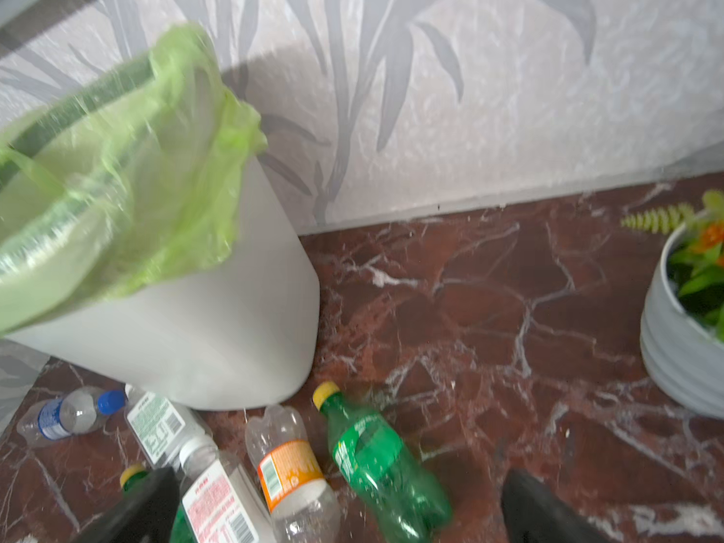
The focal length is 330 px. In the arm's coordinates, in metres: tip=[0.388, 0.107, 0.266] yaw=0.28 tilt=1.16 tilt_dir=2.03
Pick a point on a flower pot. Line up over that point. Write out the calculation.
Flower pot: pixel (700, 366)
Going straight down, the gripper lands at: (443, 537)
Gap right in the image: about 0.190 m
Gap up in the image: about 0.077 m
Image right, in the arm's axes = (cos(yaw), sin(yaw)) = (cos(0.28), sin(0.28)) = (0.961, 0.276)
Image up, in the arm's axes = (-sin(yaw), cos(yaw)) = (-0.276, 0.961)
Move = gap right * image right + gap up * image up = 0.190 * (0.961, 0.276) + 0.077 * (-0.276, 0.961) = (0.161, 0.126) m
Target = tip + move = (0.388, 0.107) + (0.161, 0.126) = (0.549, 0.233) m
Distance to move = sqrt(0.161^2 + 0.126^2) = 0.204 m
Lined up already (within 0.02 m)? 0.204 >= 0.02, so no
